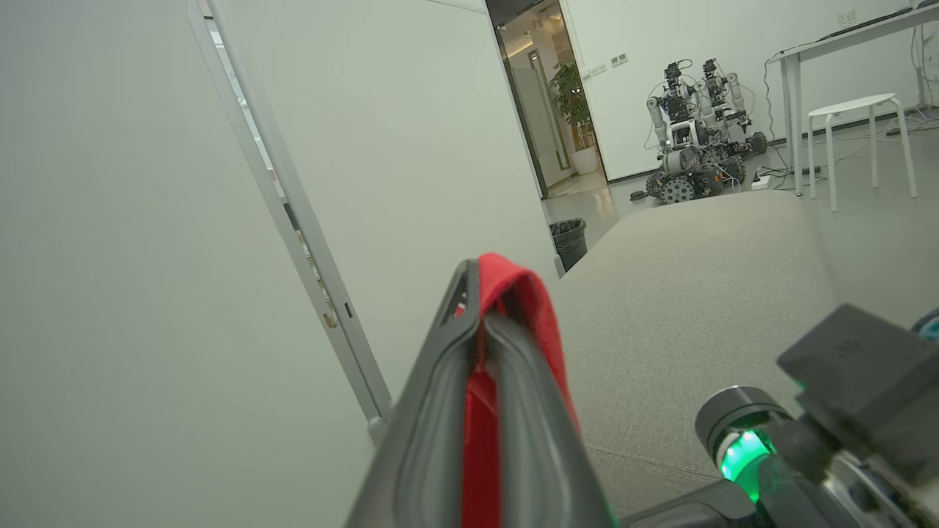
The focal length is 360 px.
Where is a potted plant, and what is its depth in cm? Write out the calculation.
Location: (565, 83)
Edges: (559, 62), (592, 172)
Span in the image = sqrt((592 - 559)^2 + (172 - 62)^2) = 115 px
Physical span ≈ 139.8 cm
Depth = focal length * physical span / span in the image = 360 * 139.8 / 115 = 437.6 cm
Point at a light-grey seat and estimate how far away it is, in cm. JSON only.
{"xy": [699, 288], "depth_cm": 61.0}
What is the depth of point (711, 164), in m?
2.617
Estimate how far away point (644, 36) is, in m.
3.502
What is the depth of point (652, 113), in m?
2.771
